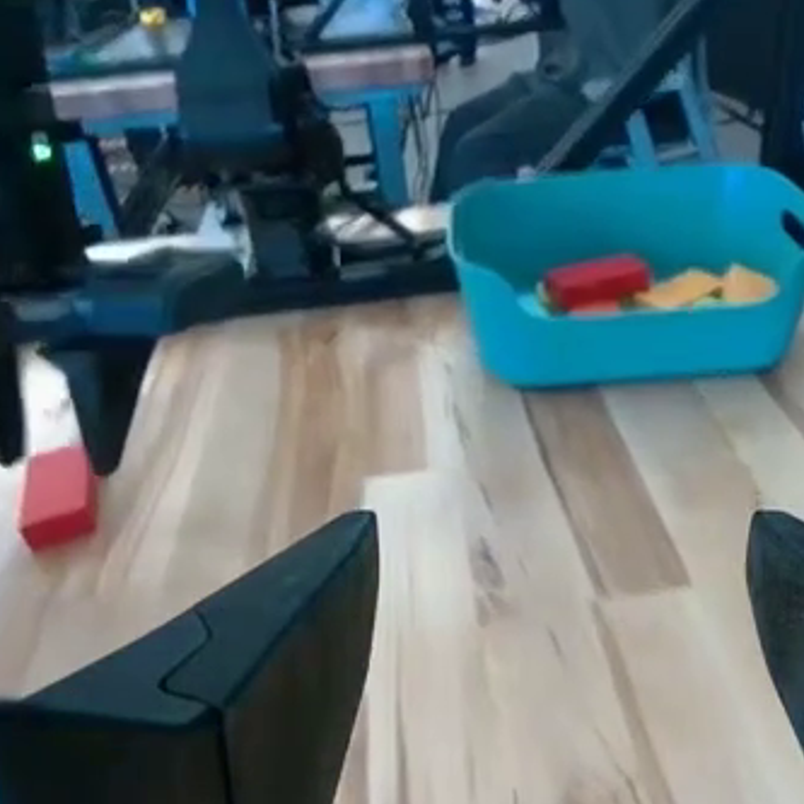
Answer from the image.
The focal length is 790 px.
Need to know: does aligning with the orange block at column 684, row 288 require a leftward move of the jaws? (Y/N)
N
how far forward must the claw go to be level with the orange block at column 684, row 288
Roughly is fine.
About 16 in, forward only.
